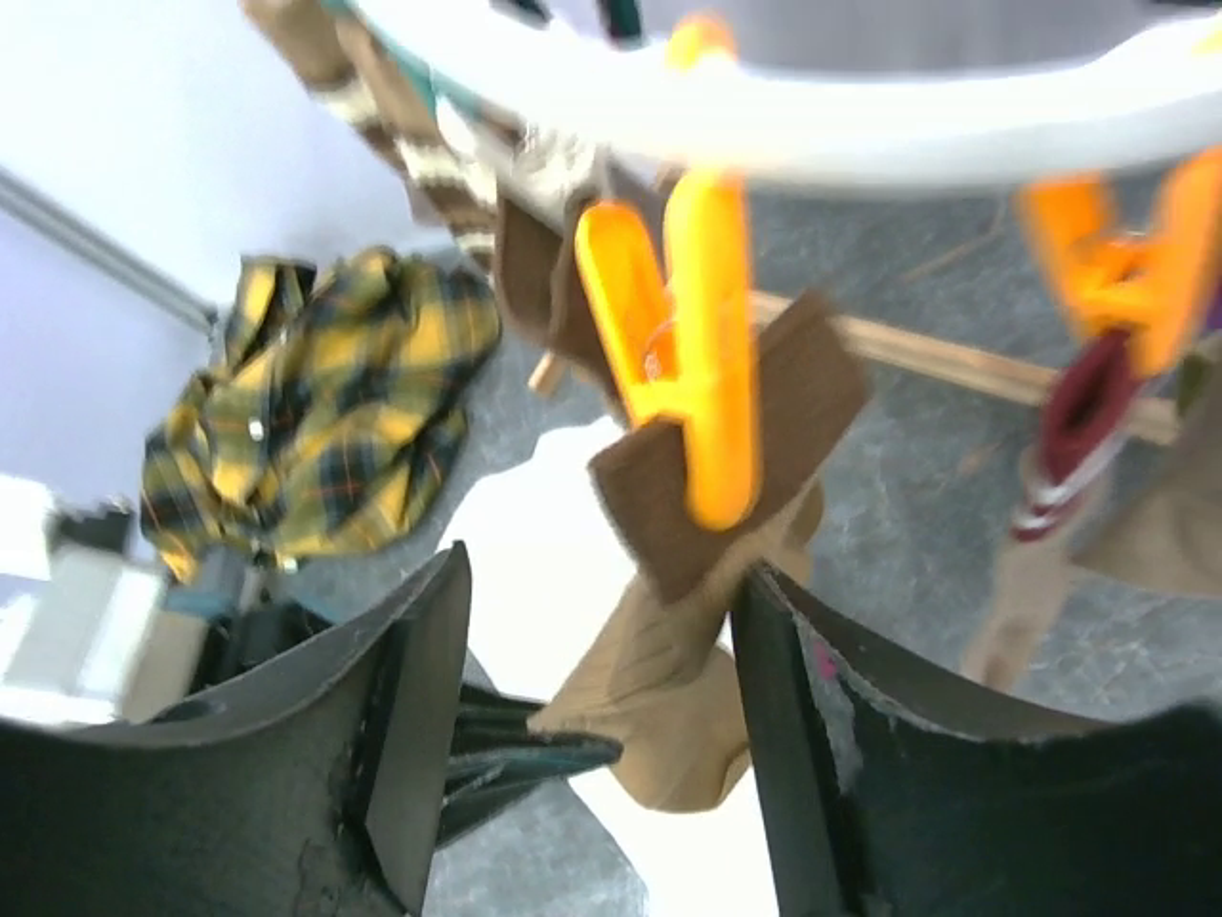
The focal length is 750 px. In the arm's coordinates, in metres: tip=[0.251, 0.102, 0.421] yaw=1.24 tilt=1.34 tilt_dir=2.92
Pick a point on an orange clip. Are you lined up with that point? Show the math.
Orange clip: pixel (707, 362)
Where the gripper would land if it went straight down: (859, 739)
Offset right in the picture ≈ 0.036 m, after correcting for the viewing angle (in raw pixels, the point is left of the landing spot)
Offset up in the picture ≈ 0.016 m
Picture right, in the arm's axes = (cos(yaw), sin(yaw)) = (cos(1.24), sin(1.24)) = (0.325, 0.946)
Picture up, in the arm's axes = (-sin(yaw), cos(yaw)) = (-0.946, 0.325)
Move = offset right × picture right + offset up × picture up = 0.036 × (0.325, 0.946) + 0.016 × (-0.946, 0.325) = (-0.003, 0.039) m
New position = tip + move = (0.251, 0.102) + (-0.003, 0.039) = (0.248, 0.141) m
Length of the move = √((-0.003)² + 0.039²) = 0.039 m
Lined up (within 0.02 m)? 0.039 ≥ 0.02, so no
